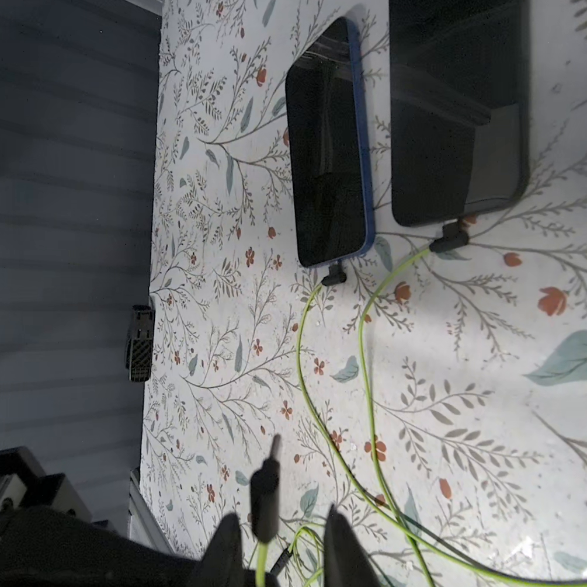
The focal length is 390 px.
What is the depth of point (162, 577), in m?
0.107
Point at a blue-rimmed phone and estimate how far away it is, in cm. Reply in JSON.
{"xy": [327, 150], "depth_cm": 27.0}
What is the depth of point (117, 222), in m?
0.609
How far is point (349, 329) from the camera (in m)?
0.264
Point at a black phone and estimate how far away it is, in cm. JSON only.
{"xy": [457, 103], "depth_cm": 19.7}
